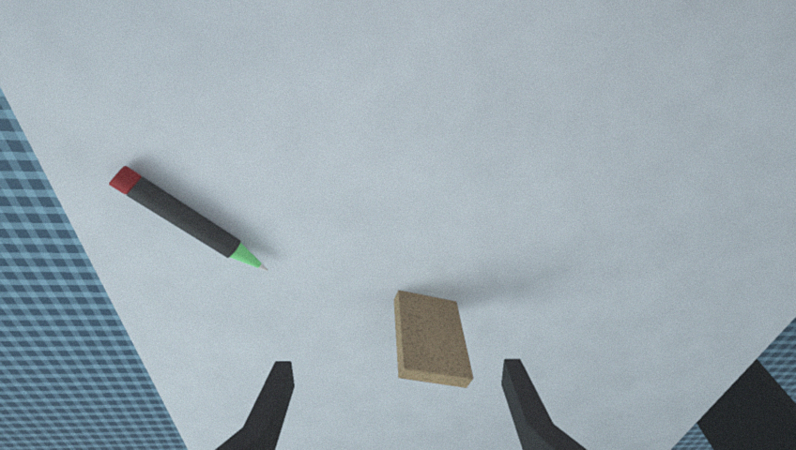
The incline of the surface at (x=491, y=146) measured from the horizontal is 0 degrees.
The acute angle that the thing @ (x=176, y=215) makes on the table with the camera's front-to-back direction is 38 degrees.
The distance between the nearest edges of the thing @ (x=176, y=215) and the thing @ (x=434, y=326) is 13 centimetres.
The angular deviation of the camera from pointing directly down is 37 degrees.
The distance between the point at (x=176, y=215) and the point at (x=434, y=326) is 24 centimetres.
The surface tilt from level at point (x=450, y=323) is 90 degrees.
